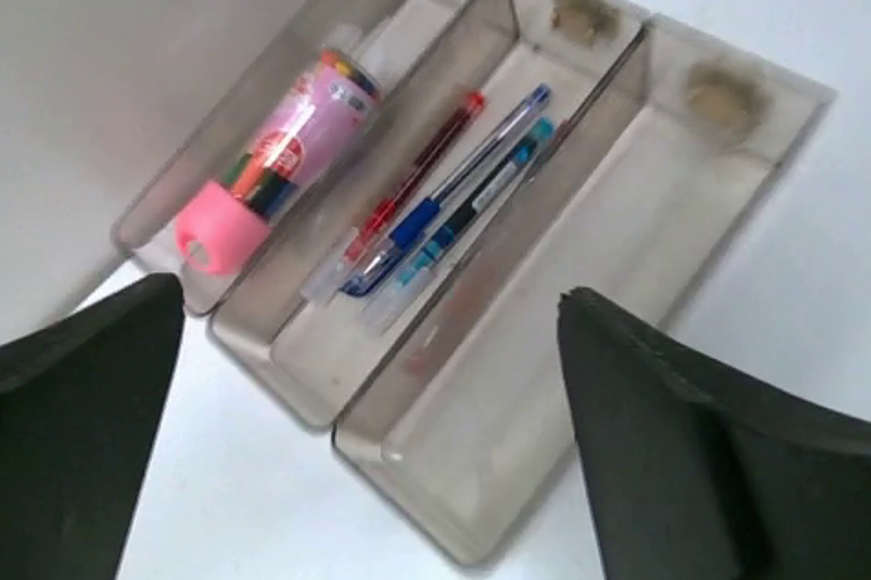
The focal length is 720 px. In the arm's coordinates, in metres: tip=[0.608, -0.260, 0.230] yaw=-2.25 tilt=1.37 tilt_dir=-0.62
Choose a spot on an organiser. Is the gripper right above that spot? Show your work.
Organiser: pixel (441, 403)
Spot straight below the gripper: (505, 454)
Error right in the picture ≈ -0.028 m
Error up in the picture ≈ 0.024 m
Picture right, in the arm's axes = (cos(yaw), sin(yaw)) = (cos(-2.25), sin(-2.25)) = (-0.628, -0.778)
Picture up, in the arm's axes = (-sin(yaw), cos(yaw)) = (0.778, -0.628)
Move = error right · picture right + error up · picture up = -0.028 · (-0.628, -0.778) + 0.024 · (0.778, -0.628) = (0.036, 0.007) m
New position = tip + move = (0.608, -0.260) + (0.036, 0.007) = (0.644, -0.253) m
Length of the move = √(0.036² + 0.007²) = 0.037 m
Lined up (within 0.02 m)? 0.037 ≥ 0.02, so no
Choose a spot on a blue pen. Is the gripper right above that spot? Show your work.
Blue pen: pixel (414, 277)
Spot straight below the gripper: (505, 454)
Error right in the picture ≈ -0.039 m
Error up in the picture ≈ 0.085 m
Picture right, in the arm's axes = (cos(yaw), sin(yaw)) = (cos(-2.25), sin(-2.25)) = (-0.628, -0.778)
Picture up, in the arm's axes = (-sin(yaw), cos(yaw)) = (0.778, -0.628)
Move = error right · picture right + error up · picture up = -0.039 · (-0.628, -0.778) + 0.085 · (0.778, -0.628) = (0.091, -0.023) m
New position = tip + move = (0.608, -0.260) + (0.091, -0.023) = (0.699, -0.283) m
Length of the move = √(0.091² + (-0.023)²) = 0.094 m
Lined up (within 0.02 m)? 0.094 ≥ 0.02, so no
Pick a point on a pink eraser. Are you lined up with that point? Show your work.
Pink eraser: pixel (222, 231)
Spot straight below the gripper: (505, 454)
Error right in the picture ≈ -0.130 m
Error up in the picture ≈ 0.105 m
Picture right, in the arm's axes = (cos(yaw), sin(yaw)) = (cos(-2.25), sin(-2.25)) = (-0.628, -0.778)
Picture up, in the arm's axes = (-sin(yaw), cos(yaw)) = (0.778, -0.628)
Move = error right · picture right + error up · picture up = -0.130 · (-0.628, -0.778) + 0.105 · (0.778, -0.628) = (0.163, 0.035) m
New position = tip + move = (0.608, -0.260) + (0.163, 0.035) = (0.771, -0.225) m
Length of the move = √(0.163² + 0.035²) = 0.167 m
Lined up (within 0.02 m)? 0.167 ≥ 0.02, so no
